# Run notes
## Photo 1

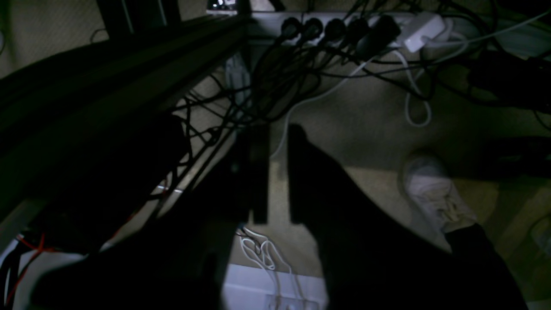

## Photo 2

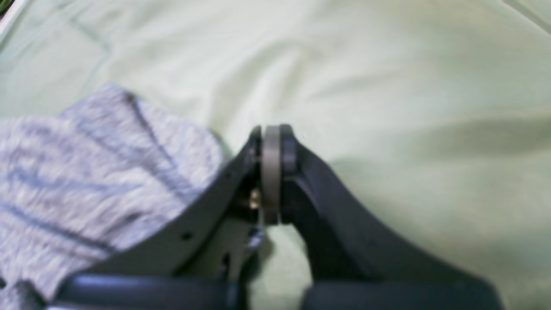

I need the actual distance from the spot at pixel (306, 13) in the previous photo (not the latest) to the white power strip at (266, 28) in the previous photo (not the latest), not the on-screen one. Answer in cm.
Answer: 10.1
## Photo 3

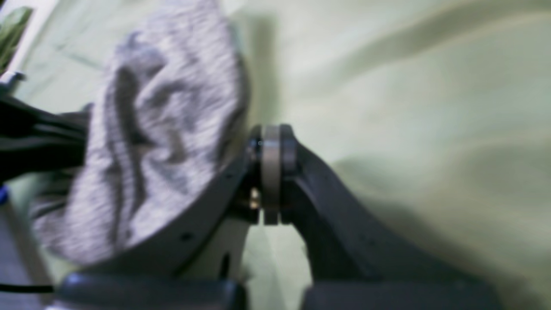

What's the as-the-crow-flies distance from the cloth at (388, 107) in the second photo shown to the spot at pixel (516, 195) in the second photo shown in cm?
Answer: 8.5
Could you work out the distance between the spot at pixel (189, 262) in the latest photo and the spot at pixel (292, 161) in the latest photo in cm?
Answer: 5.0
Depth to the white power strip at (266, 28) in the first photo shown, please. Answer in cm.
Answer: 57.0
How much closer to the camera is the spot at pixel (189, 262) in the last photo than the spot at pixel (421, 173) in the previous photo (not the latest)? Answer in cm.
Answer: 9.2
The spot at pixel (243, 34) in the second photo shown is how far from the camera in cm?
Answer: 20.9
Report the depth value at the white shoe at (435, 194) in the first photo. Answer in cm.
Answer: 78.7
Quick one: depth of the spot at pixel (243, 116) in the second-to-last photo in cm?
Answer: 18.5
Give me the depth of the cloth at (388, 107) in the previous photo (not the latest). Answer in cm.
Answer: 15.9
